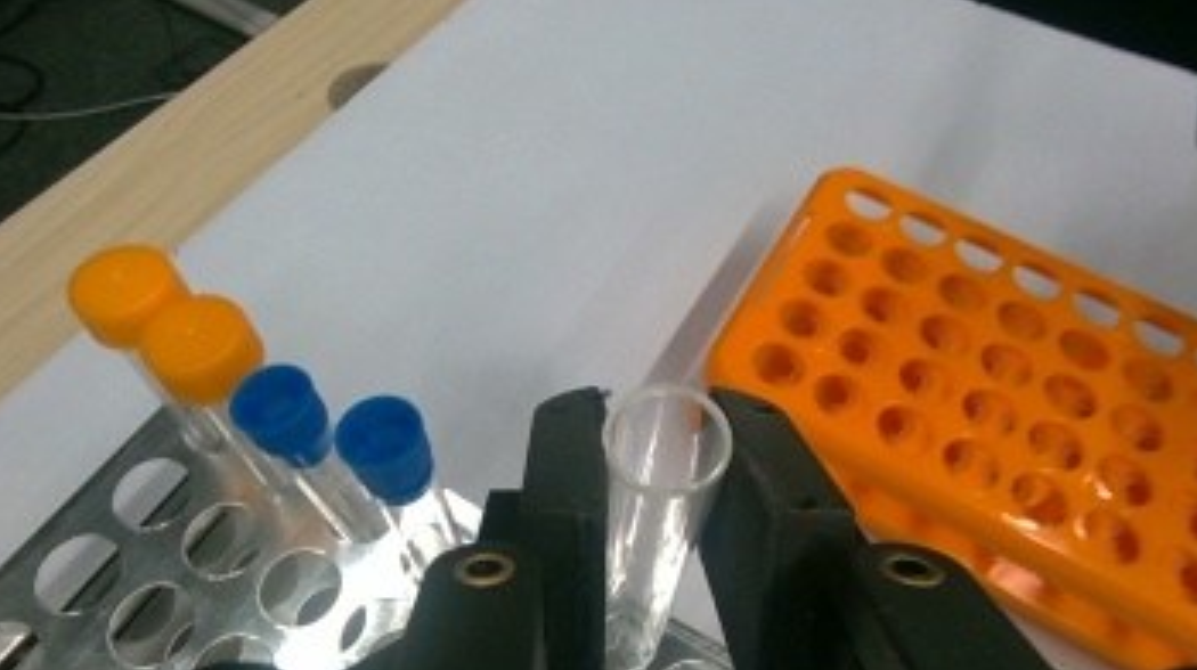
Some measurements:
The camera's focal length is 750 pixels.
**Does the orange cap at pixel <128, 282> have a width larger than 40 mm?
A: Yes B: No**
B: No

